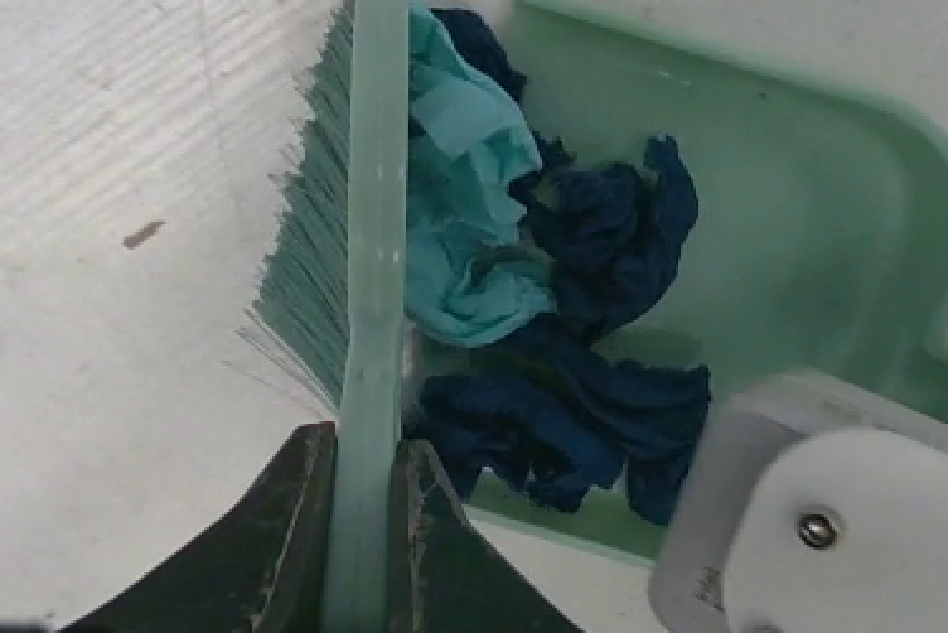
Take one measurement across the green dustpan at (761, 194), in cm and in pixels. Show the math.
True size ≈ 8.3 cm
Endpoints: (708, 368), (798, 79)
Size in the image = √((798 − 708)² + (368 − 79)²) = 303 px
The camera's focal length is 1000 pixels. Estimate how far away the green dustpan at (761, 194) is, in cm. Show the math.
Distance from the camera = focal length × true size ÷ size in the image = 1000 × 8.3 ÷ 303 = 27.4 cm
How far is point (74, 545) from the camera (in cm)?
29.7
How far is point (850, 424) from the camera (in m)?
0.14
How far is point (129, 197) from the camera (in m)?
0.27
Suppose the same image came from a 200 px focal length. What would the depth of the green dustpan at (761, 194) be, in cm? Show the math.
Distance from the camera = focal length × true size ÷ size in the image = 200 × 8.3 ÷ 303 = 5.5 cm
